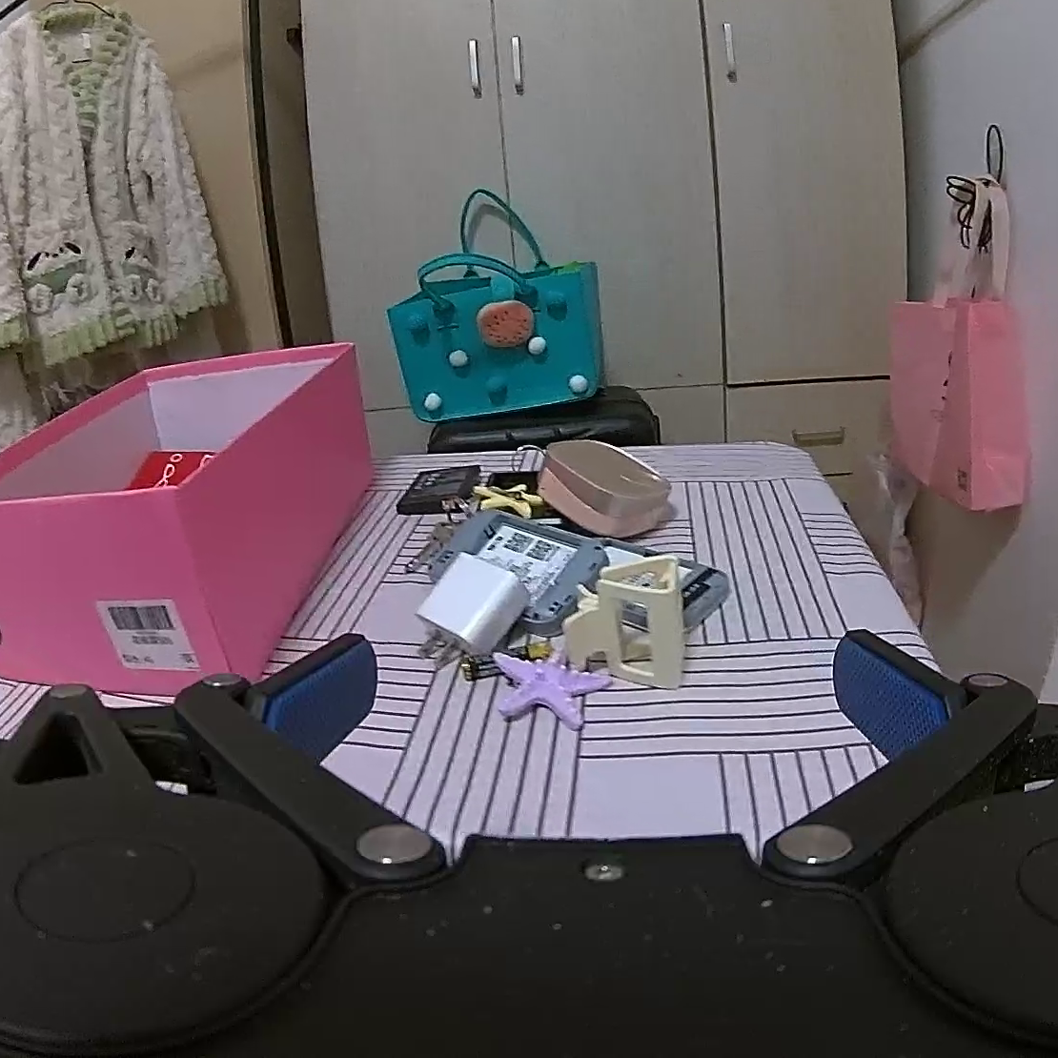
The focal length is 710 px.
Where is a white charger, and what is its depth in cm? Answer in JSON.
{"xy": [478, 600], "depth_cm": 32.5}
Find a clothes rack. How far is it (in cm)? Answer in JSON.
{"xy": [255, 31], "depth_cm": 81.5}
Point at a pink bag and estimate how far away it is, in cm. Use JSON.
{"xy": [959, 328], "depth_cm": 82.3}
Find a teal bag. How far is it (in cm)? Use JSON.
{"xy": [498, 341], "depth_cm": 101.9}
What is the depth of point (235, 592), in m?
0.29
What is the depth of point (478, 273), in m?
1.17
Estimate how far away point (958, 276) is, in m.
0.89
